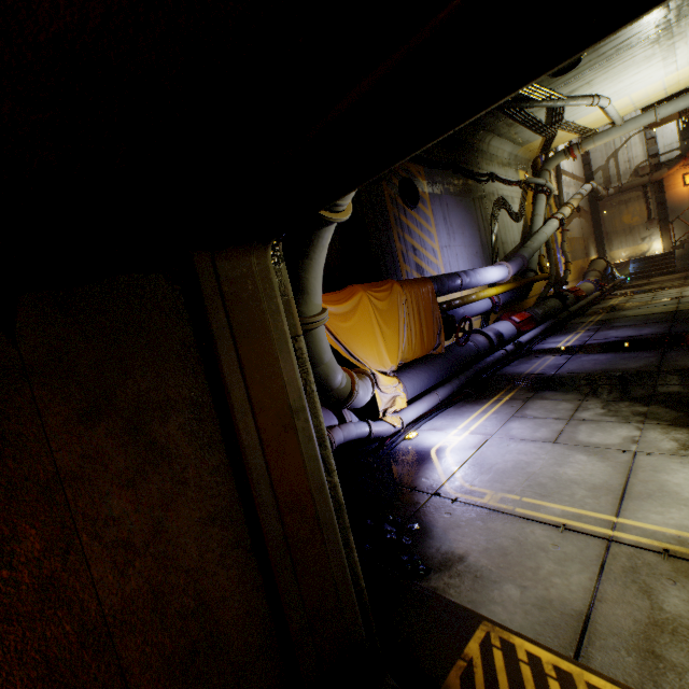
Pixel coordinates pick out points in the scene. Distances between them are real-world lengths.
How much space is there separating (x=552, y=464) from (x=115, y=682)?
391 cm

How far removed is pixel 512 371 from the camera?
7465mm

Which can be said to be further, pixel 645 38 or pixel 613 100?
pixel 613 100

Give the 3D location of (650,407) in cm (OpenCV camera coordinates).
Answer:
(391, 80, 440)

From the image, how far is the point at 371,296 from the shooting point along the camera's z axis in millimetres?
5871

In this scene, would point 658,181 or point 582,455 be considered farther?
point 658,181

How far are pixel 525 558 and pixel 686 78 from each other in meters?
17.4

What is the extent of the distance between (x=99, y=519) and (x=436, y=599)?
2230mm

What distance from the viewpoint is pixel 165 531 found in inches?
48.0

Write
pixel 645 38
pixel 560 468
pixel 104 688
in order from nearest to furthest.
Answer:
1. pixel 104 688
2. pixel 560 468
3. pixel 645 38

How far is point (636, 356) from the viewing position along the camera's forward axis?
6.52 meters

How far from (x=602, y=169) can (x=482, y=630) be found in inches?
1212

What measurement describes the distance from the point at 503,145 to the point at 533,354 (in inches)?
386

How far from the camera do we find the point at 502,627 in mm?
2066

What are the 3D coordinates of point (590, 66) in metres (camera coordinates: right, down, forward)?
(6.83, -7.73, 9.57)

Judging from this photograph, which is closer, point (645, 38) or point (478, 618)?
point (478, 618)

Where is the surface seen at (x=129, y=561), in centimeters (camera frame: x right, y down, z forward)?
(-71, 72, 114)

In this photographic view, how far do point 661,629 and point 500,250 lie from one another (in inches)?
508

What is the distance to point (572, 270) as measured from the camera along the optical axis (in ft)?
64.8

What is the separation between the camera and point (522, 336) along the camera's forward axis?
9578 mm

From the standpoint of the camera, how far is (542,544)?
2.64 metres

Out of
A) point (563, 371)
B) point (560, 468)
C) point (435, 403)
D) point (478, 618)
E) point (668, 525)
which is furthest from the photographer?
point (563, 371)

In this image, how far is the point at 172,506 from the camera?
48.9 inches
